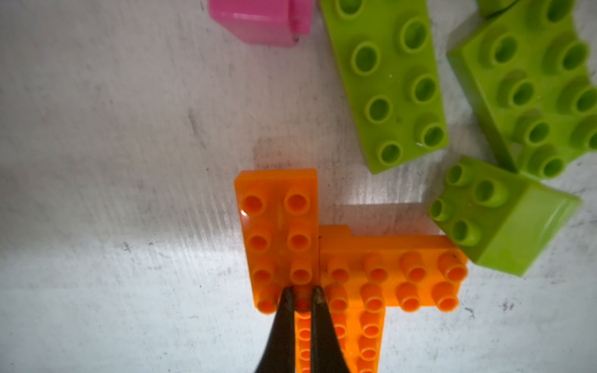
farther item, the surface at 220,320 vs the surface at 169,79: the surface at 220,320
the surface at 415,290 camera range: 9.8 cm
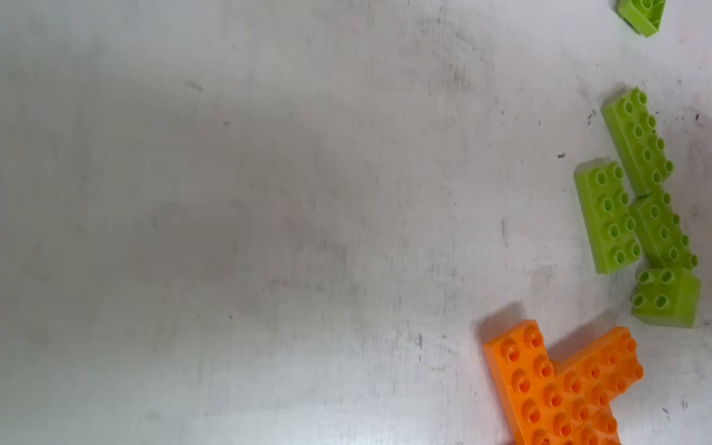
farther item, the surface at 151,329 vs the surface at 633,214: the surface at 633,214
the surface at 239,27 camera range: 20.4 cm
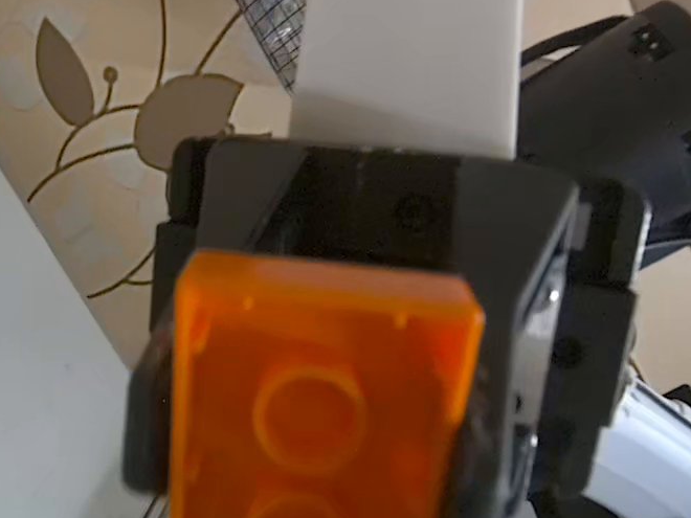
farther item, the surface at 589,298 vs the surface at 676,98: the surface at 676,98
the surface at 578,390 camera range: 16.5 cm
